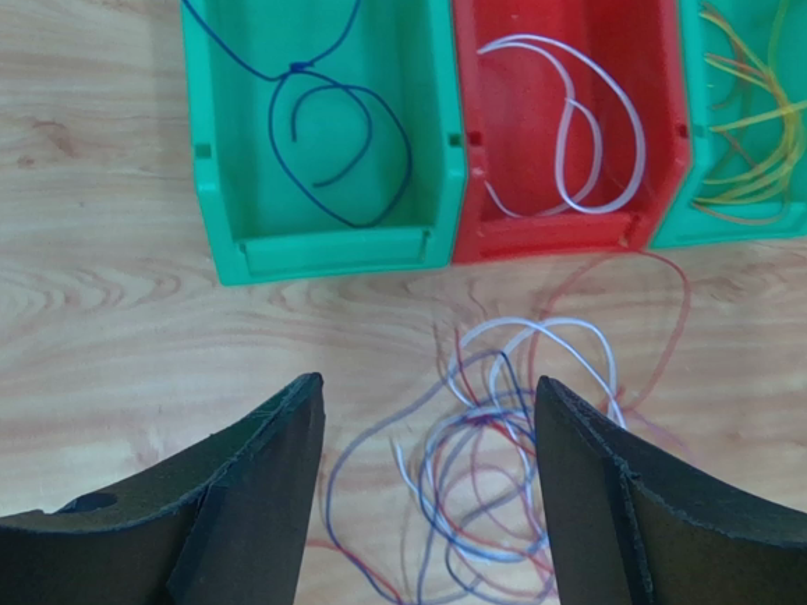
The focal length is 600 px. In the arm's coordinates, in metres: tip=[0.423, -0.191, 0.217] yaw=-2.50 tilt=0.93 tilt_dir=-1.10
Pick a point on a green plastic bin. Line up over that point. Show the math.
Green plastic bin: pixel (279, 16)
Going straight down, the gripper lands at: (348, 361)
Offset right in the image ≈ -0.044 m
Offset up in the image ≈ 0.194 m
Image right, in the arm's axes = (cos(yaw), sin(yaw)) = (cos(-2.50), sin(-2.50)) = (-0.801, -0.598)
Image up, in the arm's axes = (-sin(yaw), cos(yaw)) = (0.598, -0.801)
Move = offset right × image right + offset up × image up = -0.044 × (-0.801, -0.598) + 0.194 × (0.598, -0.801) = (0.151, -0.129) m
New position = tip + move = (0.423, -0.191) + (0.151, -0.129) = (0.574, -0.320) m
Distance to move = √(0.151² + (-0.129)²) = 0.199 m
Lined up to begin with (within 0.02 m)? 0.199 ≥ 0.02, so no
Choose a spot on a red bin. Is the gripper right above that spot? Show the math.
Red bin: pixel (609, 16)
Going straight down, the gripper lands at: (348, 361)
Offset right in the image ≈ 0.142 m
Offset up in the image ≈ 0.201 m
Image right, in the arm's axes = (cos(yaw), sin(yaw)) = (cos(-2.50), sin(-2.50)) = (-0.801, -0.598)
Image up, in the arm's axes = (-sin(yaw), cos(yaw)) = (0.598, -0.801)
Move = offset right × image right + offset up × image up = 0.142 × (-0.801, -0.598) + 0.201 × (0.598, -0.801) = (0.006, -0.246) m
New position = tip + move = (0.423, -0.191) + (0.006, -0.246) = (0.429, -0.437) m
Distance to move = √(0.006² + (-0.246)²) = 0.246 m
Lined up (within 0.02 m)? 0.246 ≥ 0.02, so no
